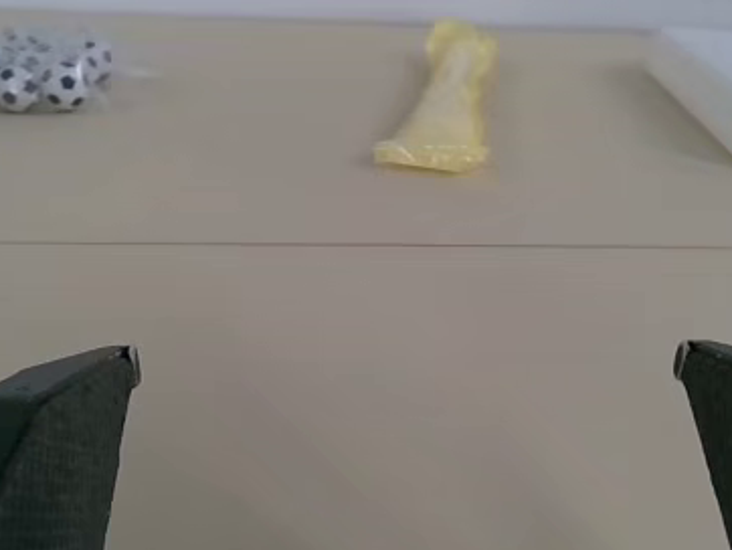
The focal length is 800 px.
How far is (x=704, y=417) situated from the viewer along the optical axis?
0.318 feet

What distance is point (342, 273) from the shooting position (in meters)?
0.280

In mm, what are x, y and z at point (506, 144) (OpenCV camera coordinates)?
(71, -66, 412)

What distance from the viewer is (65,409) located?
77 millimetres

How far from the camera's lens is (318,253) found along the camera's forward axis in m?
0.295

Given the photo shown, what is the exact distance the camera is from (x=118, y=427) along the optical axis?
0.098 m

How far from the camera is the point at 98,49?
0.410m

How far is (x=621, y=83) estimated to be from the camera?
1.718 feet

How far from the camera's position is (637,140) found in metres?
0.430

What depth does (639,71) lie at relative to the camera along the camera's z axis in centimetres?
55.4

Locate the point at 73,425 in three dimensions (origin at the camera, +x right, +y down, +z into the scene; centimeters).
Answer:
(-2.9, 1.5, 7.9)
